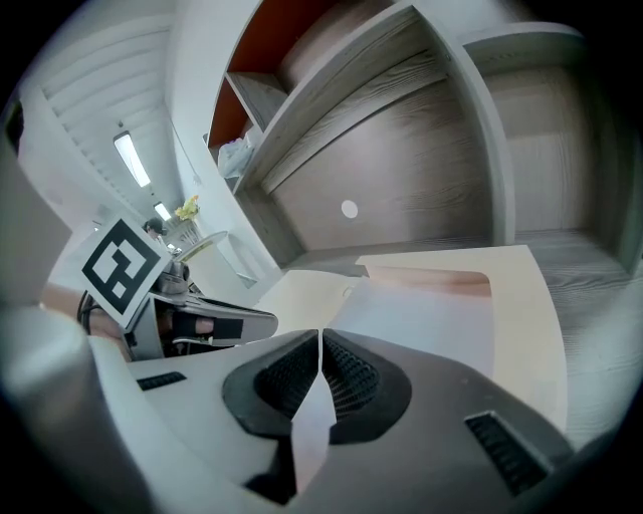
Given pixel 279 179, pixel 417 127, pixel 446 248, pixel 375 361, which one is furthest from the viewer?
pixel 279 179

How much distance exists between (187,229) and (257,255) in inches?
188.66

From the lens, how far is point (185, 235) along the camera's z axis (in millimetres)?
3942

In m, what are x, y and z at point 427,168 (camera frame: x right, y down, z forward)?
(0.193, -0.159, 0.218)

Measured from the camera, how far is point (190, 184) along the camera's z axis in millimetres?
1493

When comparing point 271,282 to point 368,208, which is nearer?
point 368,208

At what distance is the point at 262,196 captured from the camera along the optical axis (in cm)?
54.1

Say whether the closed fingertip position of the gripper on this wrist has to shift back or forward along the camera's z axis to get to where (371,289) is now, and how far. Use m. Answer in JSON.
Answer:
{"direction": "forward", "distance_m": 0.153}

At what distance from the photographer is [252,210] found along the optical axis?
0.52 meters

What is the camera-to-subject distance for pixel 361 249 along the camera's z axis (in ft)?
1.36

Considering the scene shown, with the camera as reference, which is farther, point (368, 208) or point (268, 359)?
point (368, 208)

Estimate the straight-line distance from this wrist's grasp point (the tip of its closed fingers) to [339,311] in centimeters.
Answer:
15.8

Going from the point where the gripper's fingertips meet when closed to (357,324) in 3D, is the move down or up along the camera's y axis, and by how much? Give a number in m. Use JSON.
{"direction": "down", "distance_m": 0.051}

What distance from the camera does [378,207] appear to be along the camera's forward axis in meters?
0.33

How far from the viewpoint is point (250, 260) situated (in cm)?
139.2

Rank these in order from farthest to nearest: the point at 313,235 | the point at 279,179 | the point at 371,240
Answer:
the point at 313,235 → the point at 279,179 → the point at 371,240

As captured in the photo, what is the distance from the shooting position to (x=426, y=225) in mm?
279

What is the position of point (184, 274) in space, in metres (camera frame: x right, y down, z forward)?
(-0.145, 0.020, 0.128)

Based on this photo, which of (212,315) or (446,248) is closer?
(212,315)

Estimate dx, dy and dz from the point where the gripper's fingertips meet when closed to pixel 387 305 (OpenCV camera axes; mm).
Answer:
(108, 23, 107)

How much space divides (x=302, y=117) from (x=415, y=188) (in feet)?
0.84

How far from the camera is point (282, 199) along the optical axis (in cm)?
53.1

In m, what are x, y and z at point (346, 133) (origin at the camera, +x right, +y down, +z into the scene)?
(0.054, -0.259, 0.265)

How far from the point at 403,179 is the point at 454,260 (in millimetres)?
196

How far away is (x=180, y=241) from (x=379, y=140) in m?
5.87

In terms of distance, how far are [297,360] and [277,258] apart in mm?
530

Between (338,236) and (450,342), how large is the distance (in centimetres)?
39.5
